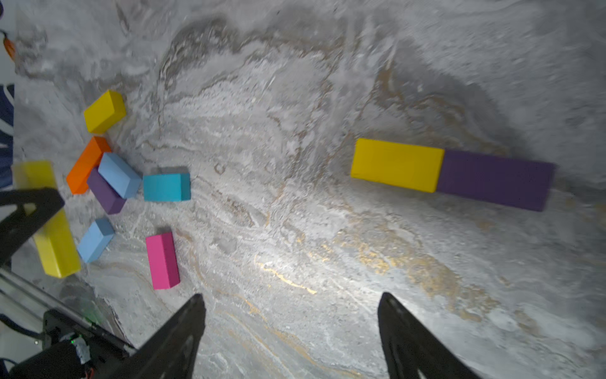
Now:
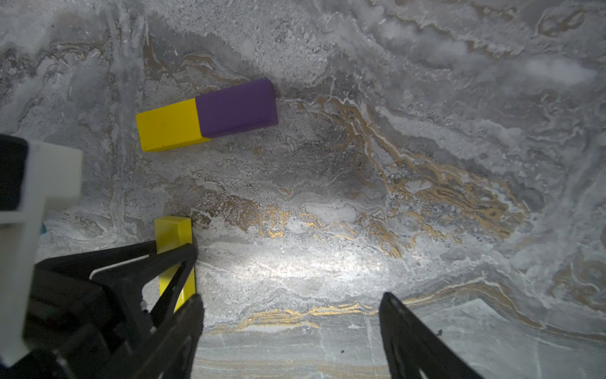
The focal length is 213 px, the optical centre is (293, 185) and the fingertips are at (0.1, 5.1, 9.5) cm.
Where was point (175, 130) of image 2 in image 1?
[402, 172]
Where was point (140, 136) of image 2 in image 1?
[352, 159]
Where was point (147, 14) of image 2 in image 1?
[400, 38]
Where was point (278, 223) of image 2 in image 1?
[477, 307]
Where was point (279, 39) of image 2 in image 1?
[572, 121]
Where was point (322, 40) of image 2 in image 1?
out of view
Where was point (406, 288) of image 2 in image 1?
out of view
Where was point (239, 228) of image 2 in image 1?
[423, 290]
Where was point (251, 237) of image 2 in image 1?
[434, 305]
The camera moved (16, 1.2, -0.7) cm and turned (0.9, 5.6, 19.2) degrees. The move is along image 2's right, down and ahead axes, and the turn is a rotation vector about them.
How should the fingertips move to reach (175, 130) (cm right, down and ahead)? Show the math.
Match in image 1: (402, 172)
Lens distortion: small
With the camera's turn undone = (402, 172) rotated by (-0.9, -5.6, -19.2) degrees = (368, 146)
Shift in x = 368 - 175 = 193 px
Pixels from centre = 368 - 293 = 75 px
Depth = (focal length × move right - pixels from centre × move ahead) / shift = (213 × 16 - 75 × (-0.7)) / 193 = (3408 - (-52.5)) / 193 = 3460.5 / 193 = 17.9 cm
Right of the camera ≈ -10.0 cm
Down from the camera ≈ -4.3 cm
From the fingertips = (right, down, depth) - fingertips = (-10.0, -4.3, 17.9) - (0.1, 5.1, 9.5) = (-10.1, -9.4, 8.4) cm
Would closing now pinch that exact spot? no
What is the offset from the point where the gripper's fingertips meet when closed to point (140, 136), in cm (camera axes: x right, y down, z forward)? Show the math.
Match in image 1: (352, 159)
Lens distortion: small
With the camera's turn undone = (352, 159) rotated by (-0.9, -5.6, -19.2) degrees = (319, 149)
Shift in x = 319 - 140 = 179 px
Pixels from centre = 319 - 293 = 26 px
Depth = (focal length × move right - pixels from centre × move ahead) / shift = (213 × 16 - 26 × (-0.7)) / 179 = (3408 - (-18.2)) / 179 = 3426.2 / 179 = 19.1 cm
Right of the camera ≈ -13.8 cm
Down from the camera ≈ -4.1 cm
From the fingertips = (right, down, depth) - fingertips = (-13.8, -4.1, 19.1) - (0.1, 5.1, 9.5) = (-13.9, -9.2, 9.6) cm
Would closing now pinch that exact spot? no
